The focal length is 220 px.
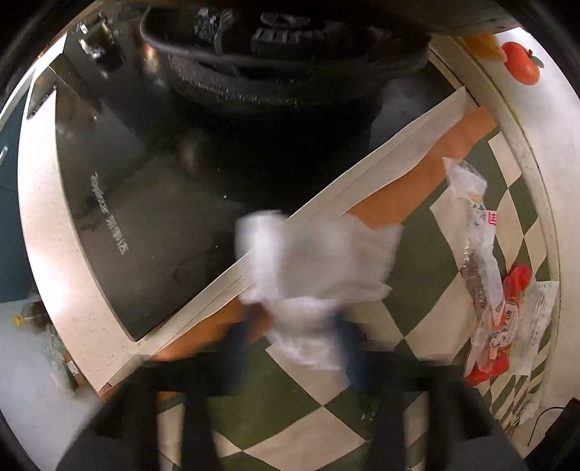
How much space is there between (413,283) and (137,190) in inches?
8.33

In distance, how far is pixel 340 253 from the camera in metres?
0.13

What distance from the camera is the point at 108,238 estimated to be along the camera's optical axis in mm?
120

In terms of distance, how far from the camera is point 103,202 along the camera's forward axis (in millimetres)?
119

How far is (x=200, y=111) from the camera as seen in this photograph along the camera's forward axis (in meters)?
0.13

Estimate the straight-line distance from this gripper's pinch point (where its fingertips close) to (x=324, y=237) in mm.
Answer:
44

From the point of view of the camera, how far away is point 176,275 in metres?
0.13

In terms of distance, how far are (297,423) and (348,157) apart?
8.10 inches

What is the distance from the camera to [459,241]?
0.494 ft

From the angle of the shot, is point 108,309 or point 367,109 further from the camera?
point 367,109

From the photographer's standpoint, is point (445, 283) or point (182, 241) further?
point (445, 283)

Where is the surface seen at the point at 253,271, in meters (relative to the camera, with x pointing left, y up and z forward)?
(0.021, -0.017, 0.131)

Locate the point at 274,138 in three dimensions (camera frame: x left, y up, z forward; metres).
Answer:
(0.010, 0.070, 0.136)

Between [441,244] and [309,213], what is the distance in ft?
0.38

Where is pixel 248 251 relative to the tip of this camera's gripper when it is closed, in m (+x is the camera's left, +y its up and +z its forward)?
(0.024, 0.030, 0.001)

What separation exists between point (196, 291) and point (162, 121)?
127mm

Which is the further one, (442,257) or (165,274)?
(442,257)

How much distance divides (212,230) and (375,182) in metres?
0.11

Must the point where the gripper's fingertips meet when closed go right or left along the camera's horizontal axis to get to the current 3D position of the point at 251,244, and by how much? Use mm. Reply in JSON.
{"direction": "left", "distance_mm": 23}

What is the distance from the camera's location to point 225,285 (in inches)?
5.12

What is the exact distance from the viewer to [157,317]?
12.3 cm

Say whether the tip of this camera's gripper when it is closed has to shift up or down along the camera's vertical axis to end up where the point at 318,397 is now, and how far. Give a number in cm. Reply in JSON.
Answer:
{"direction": "down", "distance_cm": 8.1}

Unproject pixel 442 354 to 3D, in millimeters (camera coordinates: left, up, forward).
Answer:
(-139, -101, 146)

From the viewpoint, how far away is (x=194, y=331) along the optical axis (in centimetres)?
12.7
